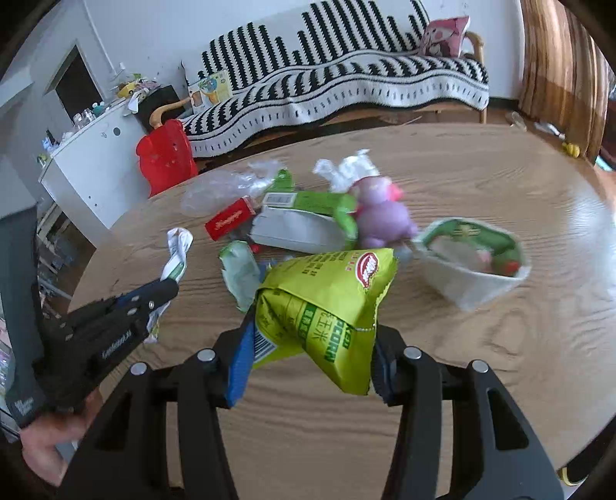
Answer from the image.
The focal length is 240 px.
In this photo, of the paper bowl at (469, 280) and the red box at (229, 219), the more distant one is the red box.
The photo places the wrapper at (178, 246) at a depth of 0.197 metres.
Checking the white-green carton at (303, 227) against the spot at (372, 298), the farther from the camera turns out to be the white-green carton at (303, 227).
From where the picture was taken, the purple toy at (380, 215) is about 0.199 metres away.
